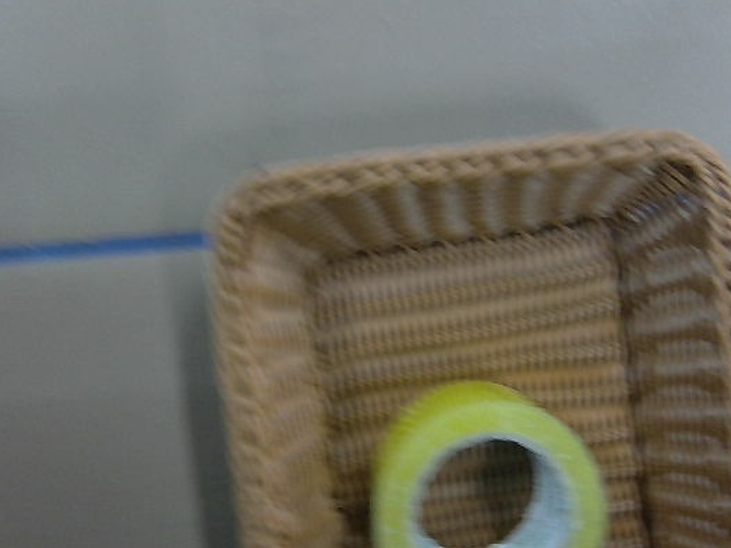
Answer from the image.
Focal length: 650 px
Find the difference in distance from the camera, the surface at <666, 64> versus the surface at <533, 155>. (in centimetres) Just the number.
6.6

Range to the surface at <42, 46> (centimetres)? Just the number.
36.2

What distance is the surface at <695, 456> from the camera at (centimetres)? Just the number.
31.9

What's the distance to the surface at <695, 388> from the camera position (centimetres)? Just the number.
31.6

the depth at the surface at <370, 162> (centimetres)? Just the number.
29.4

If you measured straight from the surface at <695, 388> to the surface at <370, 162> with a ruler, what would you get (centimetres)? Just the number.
19.4

